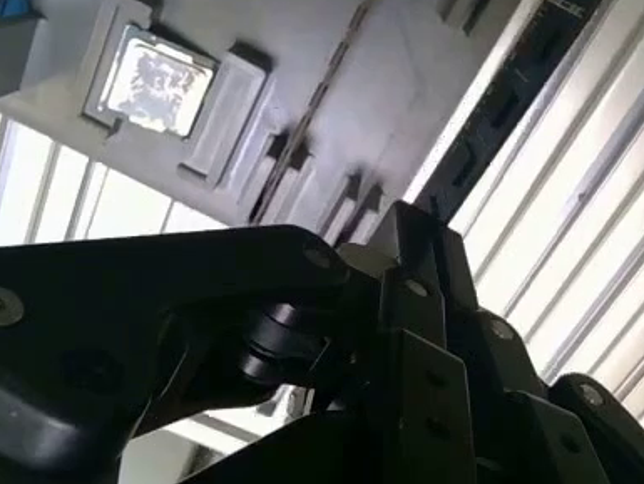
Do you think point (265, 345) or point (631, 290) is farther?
point (631, 290)

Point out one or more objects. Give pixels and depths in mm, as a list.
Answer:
- long dark ram (522,76): 138 mm
- small square silver chip (154,76): 267 mm

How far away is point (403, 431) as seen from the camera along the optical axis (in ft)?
0.25

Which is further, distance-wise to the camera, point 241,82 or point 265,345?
point 241,82

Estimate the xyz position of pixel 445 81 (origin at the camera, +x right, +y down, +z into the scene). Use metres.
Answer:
(0.049, -0.064, 0.262)

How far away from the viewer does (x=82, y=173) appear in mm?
310

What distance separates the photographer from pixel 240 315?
10.0 centimetres

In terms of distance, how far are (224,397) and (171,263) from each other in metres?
0.02

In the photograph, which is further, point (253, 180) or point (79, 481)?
point (253, 180)

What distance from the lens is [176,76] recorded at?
0.27m

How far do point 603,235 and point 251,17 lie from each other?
177mm

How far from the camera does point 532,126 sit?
0.27 meters

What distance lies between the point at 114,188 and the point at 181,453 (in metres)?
0.16

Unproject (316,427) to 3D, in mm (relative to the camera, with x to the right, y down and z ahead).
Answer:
(-1, 24, 84)

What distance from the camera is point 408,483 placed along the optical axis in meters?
0.07

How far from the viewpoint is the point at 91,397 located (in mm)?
71

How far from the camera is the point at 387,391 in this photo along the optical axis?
82 mm

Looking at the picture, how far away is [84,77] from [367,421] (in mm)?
230
